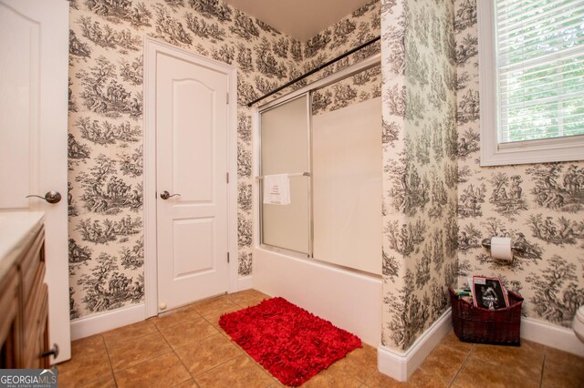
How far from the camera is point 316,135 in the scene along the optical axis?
288 centimetres

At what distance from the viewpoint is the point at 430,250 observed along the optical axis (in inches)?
60.2

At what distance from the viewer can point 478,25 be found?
1763 mm

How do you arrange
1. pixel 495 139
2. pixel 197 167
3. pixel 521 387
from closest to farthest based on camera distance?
pixel 521 387 < pixel 495 139 < pixel 197 167

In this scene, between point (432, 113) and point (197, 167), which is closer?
point (432, 113)

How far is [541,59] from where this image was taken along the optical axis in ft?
5.16

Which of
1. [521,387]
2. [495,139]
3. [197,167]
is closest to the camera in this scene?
[521,387]

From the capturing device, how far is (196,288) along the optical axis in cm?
217

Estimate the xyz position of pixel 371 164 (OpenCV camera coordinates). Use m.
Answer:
(0.76, -0.28, 2.47)

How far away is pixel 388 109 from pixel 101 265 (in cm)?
204

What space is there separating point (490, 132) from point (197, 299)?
250 centimetres

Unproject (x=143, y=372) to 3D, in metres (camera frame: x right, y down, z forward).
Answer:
(-0.77, 0.93, 1.34)

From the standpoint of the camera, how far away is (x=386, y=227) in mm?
1338

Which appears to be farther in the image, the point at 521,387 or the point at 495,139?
the point at 495,139

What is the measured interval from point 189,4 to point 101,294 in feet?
7.62

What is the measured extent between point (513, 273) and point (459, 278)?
1.03 ft

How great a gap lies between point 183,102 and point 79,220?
3.69ft

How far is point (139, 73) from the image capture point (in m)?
1.89

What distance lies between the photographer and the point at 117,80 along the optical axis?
181 cm

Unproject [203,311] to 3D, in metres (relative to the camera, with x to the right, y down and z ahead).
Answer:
(-0.69, 0.92, 2.03)

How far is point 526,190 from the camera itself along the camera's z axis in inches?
63.0

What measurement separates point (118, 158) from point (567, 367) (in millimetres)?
2906

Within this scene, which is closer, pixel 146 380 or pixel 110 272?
pixel 146 380
